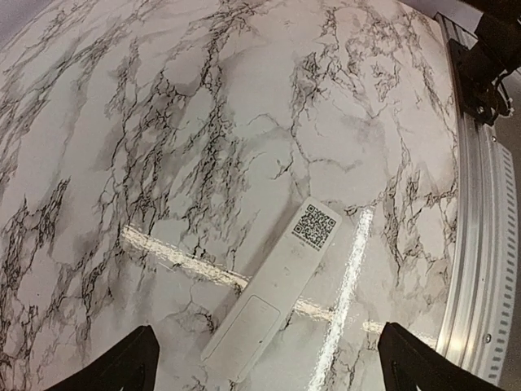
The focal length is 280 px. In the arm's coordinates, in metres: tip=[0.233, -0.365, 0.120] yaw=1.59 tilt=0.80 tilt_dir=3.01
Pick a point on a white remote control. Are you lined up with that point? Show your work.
White remote control: pixel (239, 341)
Spot straight below the gripper: (251, 325)
Offset right in the image: about -0.008 m
Offset up in the image: about -0.011 m
Image right, in the arm's axes = (cos(yaw), sin(yaw)) = (cos(1.59), sin(1.59)) = (-0.019, 1.000)
Image up, in the arm's axes = (-sin(yaw), cos(yaw)) = (-1.000, -0.019)
Move = offset right * image right + offset up * image up = -0.008 * (-0.019, 1.000) + (-0.011) * (-1.000, -0.019) = (0.011, -0.008) m
Target = tip + move = (0.233, -0.365) + (0.011, -0.008) = (0.244, -0.373) m
Length of the move = sqrt(0.011^2 + (-0.008)^2) = 0.014 m
Lined up (within 0.02 m)? 0.014 < 0.02, so yes
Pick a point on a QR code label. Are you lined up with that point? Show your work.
QR code label: pixel (313, 228)
Spot straight below the gripper: (251, 325)
Offset right in the image: about 0.047 m
Offset up in the image: about 0.070 m
Image right, in the arm's axes = (cos(yaw), sin(yaw)) = (cos(1.59), sin(1.59)) = (-0.019, 1.000)
Image up, in the arm's axes = (-sin(yaw), cos(yaw)) = (-1.000, -0.019)
Move = offset right * image right + offset up * image up = 0.047 * (-0.019, 1.000) + 0.070 * (-1.000, -0.019) = (-0.071, 0.046) m
Target = tip + move = (0.233, -0.365) + (-0.071, 0.046) = (0.162, -0.319) m
Length of the move = sqrt((-0.071)^2 + 0.046^2) = 0.085 m
Lined up (within 0.02 m)? 0.085 >= 0.02, so no
